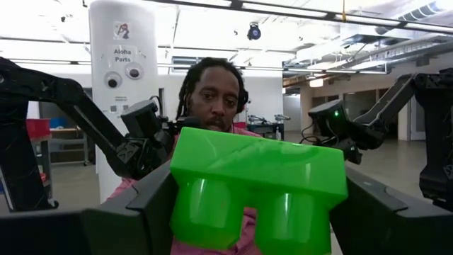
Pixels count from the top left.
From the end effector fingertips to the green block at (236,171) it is 3 cm.
